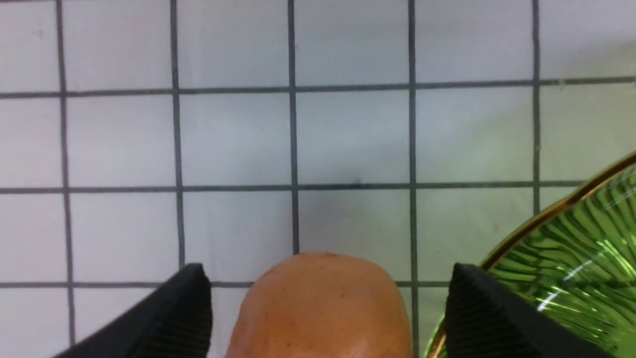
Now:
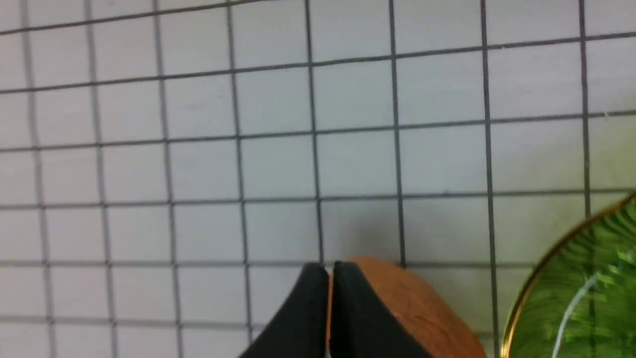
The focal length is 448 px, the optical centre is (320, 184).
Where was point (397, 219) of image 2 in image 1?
[291, 216]
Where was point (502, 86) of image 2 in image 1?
[432, 38]
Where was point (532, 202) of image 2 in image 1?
[466, 195]
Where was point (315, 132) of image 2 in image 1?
[178, 91]
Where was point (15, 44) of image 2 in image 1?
out of view
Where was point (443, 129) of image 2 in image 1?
[354, 93]
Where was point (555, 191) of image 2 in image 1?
[495, 182]
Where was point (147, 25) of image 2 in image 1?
out of view
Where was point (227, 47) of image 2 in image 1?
out of view
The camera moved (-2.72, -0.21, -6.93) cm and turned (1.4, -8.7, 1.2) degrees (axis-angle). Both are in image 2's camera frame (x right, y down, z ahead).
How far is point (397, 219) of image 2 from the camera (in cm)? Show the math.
Same point in image 1: (291, 216)
Lens distortion: small
With the camera's turn undone = (291, 216) rotated by (-1.4, 8.7, -1.2) degrees = (360, 227)
Shift in x = 360 - 397 = -37 px
Pixels from centre = 360 - 320 = 40 px
Depth = (focal length * move right - pixels from centre * move ahead) / shift = (448 * (-2.72) - 40 * (-6.93)) / (-37) = (-1218.56 - (-277.2)) / (-37) = -941.36 / (-37) = 25.4 cm
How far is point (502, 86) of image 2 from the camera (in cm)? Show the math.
Same point in image 1: (432, 38)
Lens distortion: small
With the camera's turn undone = (432, 38) rotated by (-1.4, 8.7, -1.2) degrees = (503, 40)
Shift in y = 40 - 86 = -46 px
Pixels from centre = 40 - 184 = -144 px
Depth = (focal length * move down - pixels from centre * move ahead) / shift = (448 * (-0.21) - (-144) * (-6.93)) / (-46) = (-94.08 - 997.92) / (-46) = -1092 / (-46) = 23.7 cm
